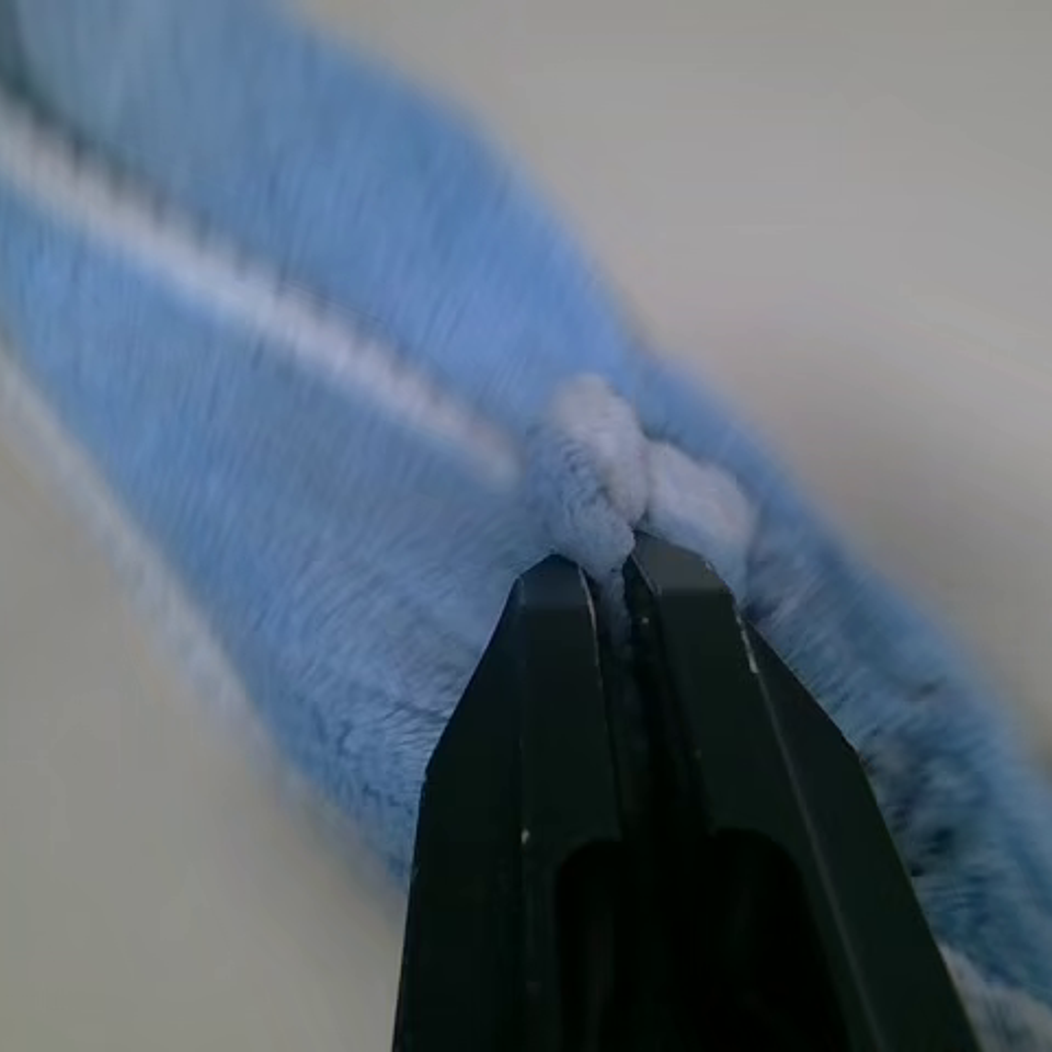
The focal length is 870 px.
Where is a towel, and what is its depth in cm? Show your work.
Location: (323, 373)
Opposite edges: (290, 773), (675, 365)
Span in the image = √((675 − 290)² + (773 − 365)²) = 561 px
Actual span ≈ 6.8 cm
Distance = focal length × actual span ÷ span in the image = 870 × 6.8 ÷ 561 = 10.5 cm
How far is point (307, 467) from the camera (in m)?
0.107
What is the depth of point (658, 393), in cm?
11.0
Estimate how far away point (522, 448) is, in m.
0.104
